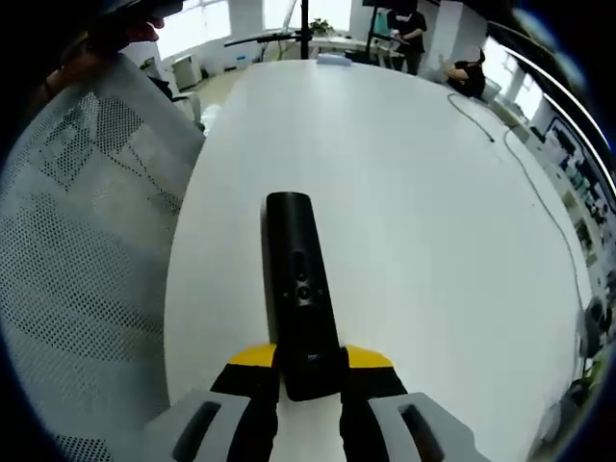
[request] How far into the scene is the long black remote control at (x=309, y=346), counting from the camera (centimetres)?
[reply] 10.6 centimetres.
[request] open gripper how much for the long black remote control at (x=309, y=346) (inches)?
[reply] 1.4 inches.
